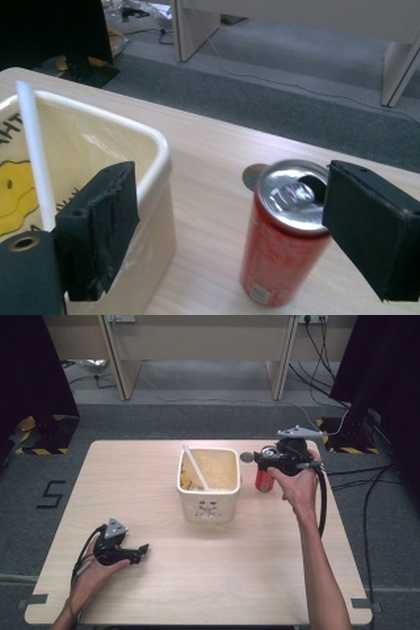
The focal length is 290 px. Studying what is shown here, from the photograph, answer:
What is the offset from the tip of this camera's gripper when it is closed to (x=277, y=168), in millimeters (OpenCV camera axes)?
(38, 1, 75)

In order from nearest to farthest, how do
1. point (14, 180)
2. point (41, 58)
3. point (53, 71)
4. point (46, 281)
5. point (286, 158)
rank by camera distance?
point (46, 281) → point (14, 180) → point (286, 158) → point (41, 58) → point (53, 71)

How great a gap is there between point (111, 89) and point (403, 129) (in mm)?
1506

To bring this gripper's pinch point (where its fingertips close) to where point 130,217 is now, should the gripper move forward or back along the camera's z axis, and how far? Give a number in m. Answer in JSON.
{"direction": "back", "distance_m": 0.022}

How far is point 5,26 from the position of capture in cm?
127.1

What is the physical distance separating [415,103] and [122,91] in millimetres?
1559

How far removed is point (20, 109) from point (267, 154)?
29.1 cm

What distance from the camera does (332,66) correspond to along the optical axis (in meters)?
1.741

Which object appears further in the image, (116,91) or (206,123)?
(116,91)

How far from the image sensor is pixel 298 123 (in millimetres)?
1393

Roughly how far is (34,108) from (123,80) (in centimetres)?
149.7

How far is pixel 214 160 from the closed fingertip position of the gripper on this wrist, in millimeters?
277

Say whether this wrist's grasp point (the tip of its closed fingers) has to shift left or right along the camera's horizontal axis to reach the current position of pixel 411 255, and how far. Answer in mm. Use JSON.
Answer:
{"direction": "right", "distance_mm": 41}

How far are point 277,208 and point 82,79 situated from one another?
1.648 m

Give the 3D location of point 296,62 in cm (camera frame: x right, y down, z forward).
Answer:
(53.1, -58.9, 177.1)

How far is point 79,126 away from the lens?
249mm

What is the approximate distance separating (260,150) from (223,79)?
1.319 meters

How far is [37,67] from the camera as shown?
1.485 metres

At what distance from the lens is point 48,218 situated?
22.7cm

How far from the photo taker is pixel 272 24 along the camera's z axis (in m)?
2.124

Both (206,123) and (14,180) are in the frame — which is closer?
(14,180)

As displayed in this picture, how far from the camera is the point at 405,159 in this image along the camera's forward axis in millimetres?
1244

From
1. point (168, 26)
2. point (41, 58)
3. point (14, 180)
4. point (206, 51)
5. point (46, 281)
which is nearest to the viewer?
point (46, 281)

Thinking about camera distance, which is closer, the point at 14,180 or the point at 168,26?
the point at 14,180

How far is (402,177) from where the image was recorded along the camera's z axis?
36.8 centimetres

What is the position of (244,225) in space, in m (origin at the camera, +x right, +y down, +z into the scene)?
(0.039, 0.077, 0.324)

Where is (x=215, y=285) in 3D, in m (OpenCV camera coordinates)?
(0.006, 0.126, 0.280)
